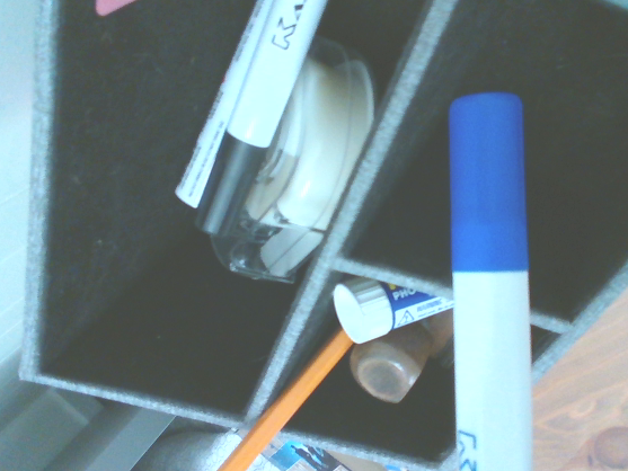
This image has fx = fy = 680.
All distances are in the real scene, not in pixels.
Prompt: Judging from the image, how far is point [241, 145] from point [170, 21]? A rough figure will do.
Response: Around 49 mm.

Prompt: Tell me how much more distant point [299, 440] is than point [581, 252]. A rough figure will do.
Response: Roughly 47 mm.

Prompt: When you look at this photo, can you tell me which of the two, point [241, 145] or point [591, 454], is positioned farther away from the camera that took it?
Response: Probably point [591, 454].

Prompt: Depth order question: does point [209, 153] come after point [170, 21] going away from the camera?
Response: yes

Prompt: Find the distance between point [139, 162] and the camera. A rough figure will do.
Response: It's roughly 219 mm from the lens.

